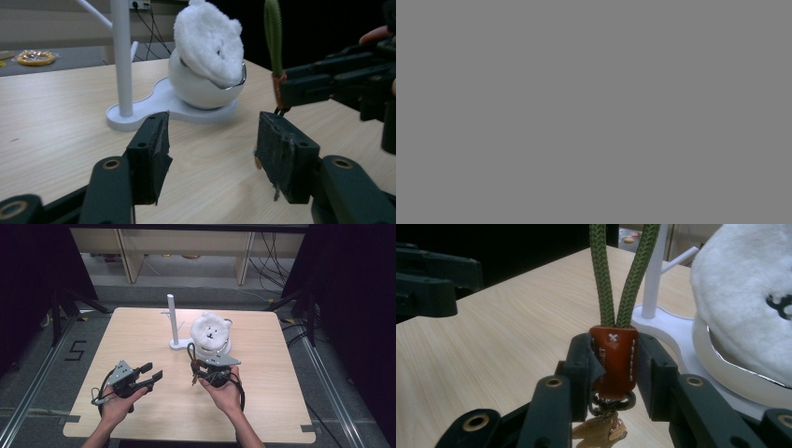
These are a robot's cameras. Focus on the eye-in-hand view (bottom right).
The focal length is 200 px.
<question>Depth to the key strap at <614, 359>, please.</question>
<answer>~3.6 inches.</answer>
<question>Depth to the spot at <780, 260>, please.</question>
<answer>~5.9 inches.</answer>
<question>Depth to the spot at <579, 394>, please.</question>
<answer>~3.0 inches.</answer>
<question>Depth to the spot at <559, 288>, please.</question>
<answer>~16.2 inches.</answer>
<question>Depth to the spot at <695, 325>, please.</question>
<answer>~7.7 inches.</answer>
